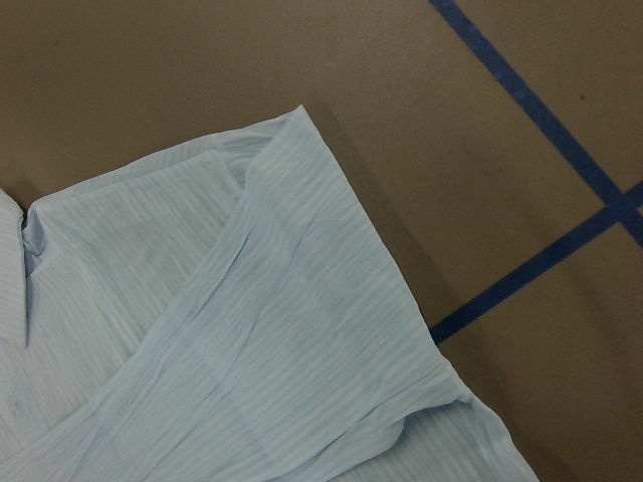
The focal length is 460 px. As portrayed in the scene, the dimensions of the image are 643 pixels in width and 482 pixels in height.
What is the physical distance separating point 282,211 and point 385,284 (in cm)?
7.5

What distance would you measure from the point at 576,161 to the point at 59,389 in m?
0.37

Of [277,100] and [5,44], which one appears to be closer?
[277,100]

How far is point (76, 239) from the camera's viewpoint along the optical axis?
0.33m

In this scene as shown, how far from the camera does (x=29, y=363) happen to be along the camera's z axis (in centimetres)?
34.1

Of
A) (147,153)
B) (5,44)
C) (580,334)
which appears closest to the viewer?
(580,334)

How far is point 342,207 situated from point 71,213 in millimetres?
202

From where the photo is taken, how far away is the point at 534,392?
24.9 centimetres

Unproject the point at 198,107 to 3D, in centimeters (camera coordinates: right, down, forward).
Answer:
(-8.2, -8.7, 30.8)

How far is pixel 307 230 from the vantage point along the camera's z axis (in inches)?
10.67

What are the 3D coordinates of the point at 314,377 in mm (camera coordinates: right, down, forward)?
(-5, 82, 276)

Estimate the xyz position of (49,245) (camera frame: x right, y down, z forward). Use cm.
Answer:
(-19.9, 0.4, 33.8)

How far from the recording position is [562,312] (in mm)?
247

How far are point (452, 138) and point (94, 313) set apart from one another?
26.5 centimetres

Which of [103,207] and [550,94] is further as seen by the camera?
[103,207]

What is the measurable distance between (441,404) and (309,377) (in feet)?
0.26

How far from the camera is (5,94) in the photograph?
0.35 meters

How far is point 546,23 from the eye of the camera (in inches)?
9.89

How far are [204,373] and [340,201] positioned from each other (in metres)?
0.14

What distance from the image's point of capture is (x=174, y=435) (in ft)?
1.00

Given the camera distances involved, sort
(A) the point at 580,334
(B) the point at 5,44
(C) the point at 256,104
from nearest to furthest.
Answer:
(A) the point at 580,334 < (C) the point at 256,104 < (B) the point at 5,44

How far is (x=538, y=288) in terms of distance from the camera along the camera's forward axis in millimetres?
250

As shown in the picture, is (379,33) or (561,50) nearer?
(561,50)
